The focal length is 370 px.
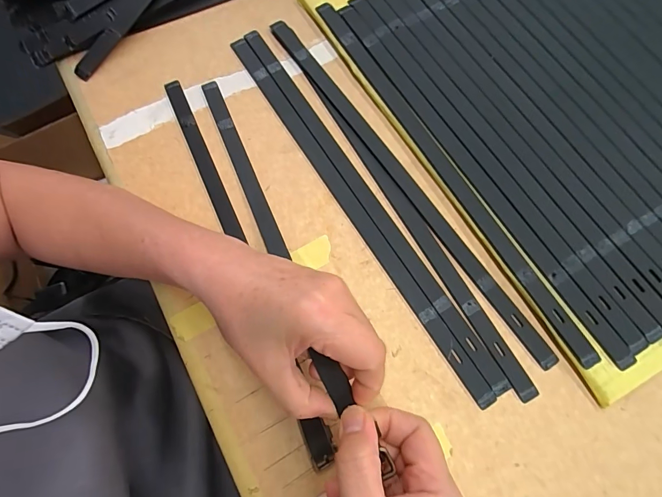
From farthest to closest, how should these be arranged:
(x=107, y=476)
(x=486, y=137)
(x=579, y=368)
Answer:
(x=486, y=137) > (x=579, y=368) > (x=107, y=476)

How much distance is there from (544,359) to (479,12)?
1.144ft

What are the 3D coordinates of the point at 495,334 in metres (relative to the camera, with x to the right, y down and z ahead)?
(0.135, 0.070, 0.300)

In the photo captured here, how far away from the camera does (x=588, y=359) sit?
28.6 cm

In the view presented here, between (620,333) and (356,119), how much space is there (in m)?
0.286

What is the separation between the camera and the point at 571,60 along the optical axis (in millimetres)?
372

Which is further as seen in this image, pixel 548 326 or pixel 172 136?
pixel 172 136

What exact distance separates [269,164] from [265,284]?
0.160 metres

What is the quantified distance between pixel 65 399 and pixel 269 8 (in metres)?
0.394

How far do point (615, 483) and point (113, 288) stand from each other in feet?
1.672

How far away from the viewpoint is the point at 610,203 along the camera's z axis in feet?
1.054

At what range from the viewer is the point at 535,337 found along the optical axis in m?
0.298

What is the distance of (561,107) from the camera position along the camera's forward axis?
0.358 meters

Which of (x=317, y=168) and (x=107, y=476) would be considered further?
(x=317, y=168)

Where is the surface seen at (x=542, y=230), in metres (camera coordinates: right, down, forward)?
(0.183, -0.015, 0.317)

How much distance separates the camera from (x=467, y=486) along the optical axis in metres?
0.271

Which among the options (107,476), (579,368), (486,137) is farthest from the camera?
(486,137)

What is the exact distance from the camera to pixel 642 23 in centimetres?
38.3

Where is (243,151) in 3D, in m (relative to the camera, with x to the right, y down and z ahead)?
(-0.081, -0.090, 0.343)

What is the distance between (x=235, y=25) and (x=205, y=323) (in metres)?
0.303

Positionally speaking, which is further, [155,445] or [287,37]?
[287,37]

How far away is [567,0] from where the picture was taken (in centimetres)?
39.2

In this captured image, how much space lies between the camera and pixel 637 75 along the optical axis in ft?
1.208
